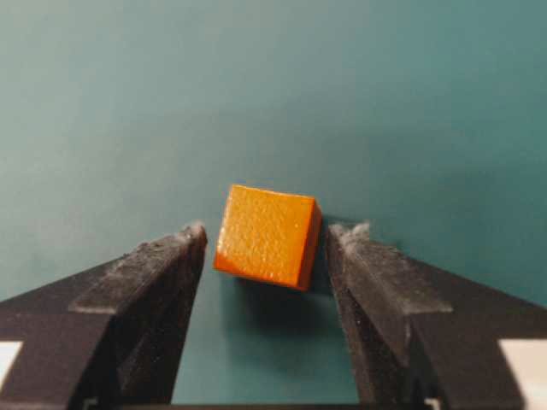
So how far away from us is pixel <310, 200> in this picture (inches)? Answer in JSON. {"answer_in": 6}
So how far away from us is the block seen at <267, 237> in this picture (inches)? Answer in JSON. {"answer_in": 5}
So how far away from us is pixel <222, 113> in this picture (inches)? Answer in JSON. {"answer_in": 7}
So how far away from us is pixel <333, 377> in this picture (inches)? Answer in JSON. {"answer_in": 6}
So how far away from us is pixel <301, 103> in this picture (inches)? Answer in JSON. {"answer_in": 7}
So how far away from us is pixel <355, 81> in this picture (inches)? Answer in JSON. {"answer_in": 7}
